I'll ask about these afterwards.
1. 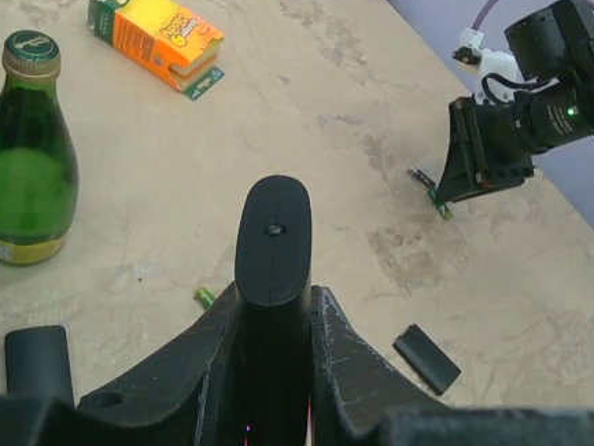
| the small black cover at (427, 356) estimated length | 64 millimetres |
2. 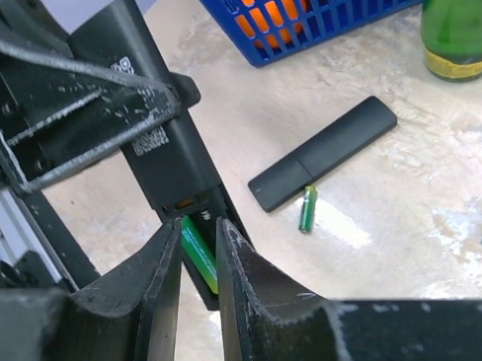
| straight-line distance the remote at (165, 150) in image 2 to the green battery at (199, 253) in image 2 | 50 millimetres |
